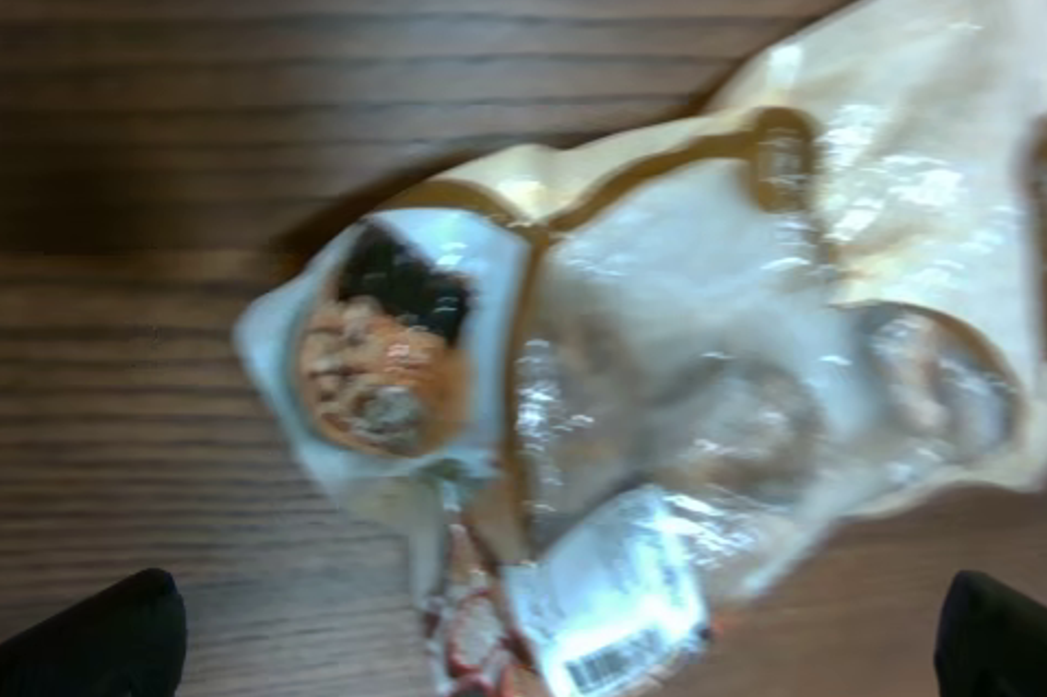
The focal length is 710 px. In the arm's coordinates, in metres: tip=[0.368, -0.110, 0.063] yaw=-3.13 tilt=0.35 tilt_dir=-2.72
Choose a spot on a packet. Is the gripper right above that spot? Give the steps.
Packet: at (683, 337)
Where the gripper would land: (466, 458)
Error right in the image ≈ 0.048 m
Error up in the image ≈ 0.018 m
Image right, in the arm's axes = (cos(yaw), sin(yaw)) = (cos(-3.13), sin(-3.13)) = (-1.000, -0.012)
Image up, in the arm's axes = (-sin(yaw), cos(yaw)) = (0.012, -1.000)
Move = error right · image right + error up · image up = 0.048 · (-1.000, -0.012) + 0.018 · (0.012, -1.000) = (-0.048, -0.019) m
Goal = tip + move = (0.368, -0.110) + (-0.048, -0.019) = (0.320, -0.129) m
Length of the move = √((-0.048)² + (-0.019)²) = 0.052 m
Lined up (within 0.02 m)? 0.052 ≥ 0.02, so no
